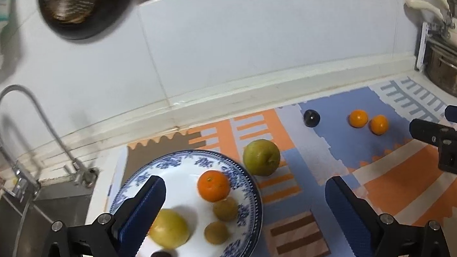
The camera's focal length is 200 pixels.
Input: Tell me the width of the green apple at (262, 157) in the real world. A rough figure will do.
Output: It measures about 5 centimeters.
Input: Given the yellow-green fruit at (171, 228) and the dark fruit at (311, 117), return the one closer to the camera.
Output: It's the yellow-green fruit.
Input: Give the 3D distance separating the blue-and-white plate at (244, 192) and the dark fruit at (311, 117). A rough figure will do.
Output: 16 centimeters
